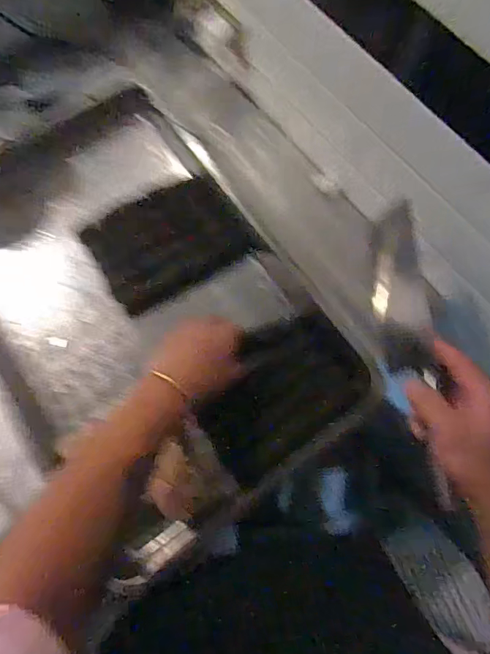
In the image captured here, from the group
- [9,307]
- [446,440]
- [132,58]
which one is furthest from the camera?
[132,58]

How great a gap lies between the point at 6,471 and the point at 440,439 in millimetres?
514

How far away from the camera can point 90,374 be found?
581 mm

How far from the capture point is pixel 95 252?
612 millimetres

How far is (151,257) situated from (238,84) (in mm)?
356

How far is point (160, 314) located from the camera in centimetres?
59.7

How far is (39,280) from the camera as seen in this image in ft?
1.964

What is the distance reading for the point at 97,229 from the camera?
0.622m

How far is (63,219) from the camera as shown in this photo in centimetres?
62.8

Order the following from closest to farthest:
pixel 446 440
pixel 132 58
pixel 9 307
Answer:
pixel 446 440
pixel 9 307
pixel 132 58

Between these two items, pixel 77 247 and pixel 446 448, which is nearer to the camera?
pixel 446 448

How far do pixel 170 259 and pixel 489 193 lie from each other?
395mm

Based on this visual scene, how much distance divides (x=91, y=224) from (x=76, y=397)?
24.5cm

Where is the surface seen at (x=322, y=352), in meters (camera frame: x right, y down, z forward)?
(0.097, 0.033, 0.550)

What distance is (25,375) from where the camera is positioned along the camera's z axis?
57.6 cm

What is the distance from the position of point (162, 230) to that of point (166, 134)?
0.507 ft

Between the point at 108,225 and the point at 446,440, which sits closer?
the point at 446,440

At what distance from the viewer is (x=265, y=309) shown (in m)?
0.587

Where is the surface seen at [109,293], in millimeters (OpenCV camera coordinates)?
(-186, -46, 599)

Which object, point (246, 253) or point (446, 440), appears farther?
point (246, 253)

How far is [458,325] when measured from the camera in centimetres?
56.1

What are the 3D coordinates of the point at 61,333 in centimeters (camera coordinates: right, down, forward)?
(-24.8, 0.8, 58.9)

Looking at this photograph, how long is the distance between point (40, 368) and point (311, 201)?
46.6 cm
